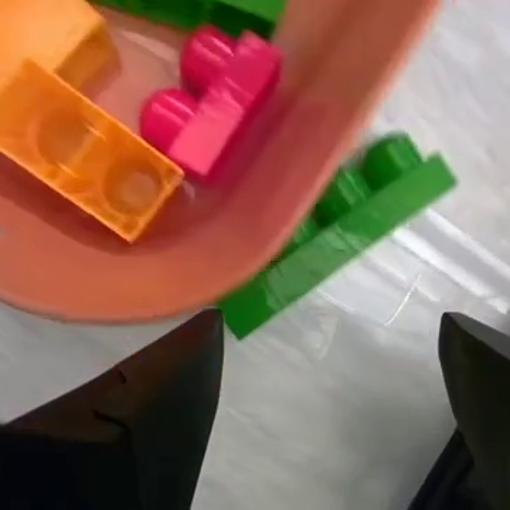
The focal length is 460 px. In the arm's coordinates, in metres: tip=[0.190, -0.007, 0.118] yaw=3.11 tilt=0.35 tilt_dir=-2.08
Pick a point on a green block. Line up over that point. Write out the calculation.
Green block: at (313, 257)
Spot straight below the gripper: (278, 283)
Offset right in the image ≈ 0.017 m
Offset up in the image ≈ 0.013 m
Image right, in the arm's axes = (cos(yaw), sin(yaw)) = (cos(3.11), sin(3.11)) = (-1.000, 0.032)
Image up, in the arm's axes = (-sin(yaw), cos(yaw)) = (-0.032, -1.000)
Move = offset right × image right + offset up × image up = 0.017 × (-1.000, 0.032) + 0.013 × (-0.032, -1.000) = (-0.017, -0.012) m
Target = tip + move = (0.190, -0.007) + (-0.017, -0.012) = (0.173, -0.019) m
Length of the move = √((-0.017)² + (-0.012)²) = 0.021 m
Lined up already (within 0.02 m)? 0.021 ≥ 0.02, so no
